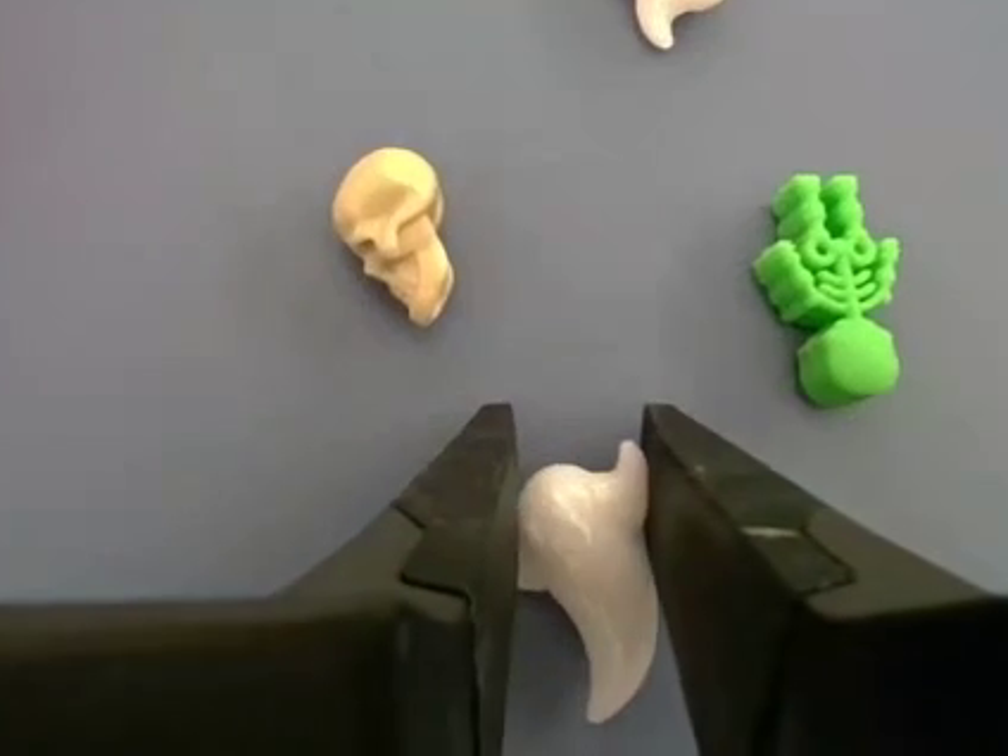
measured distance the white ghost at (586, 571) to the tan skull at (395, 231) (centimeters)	5.1
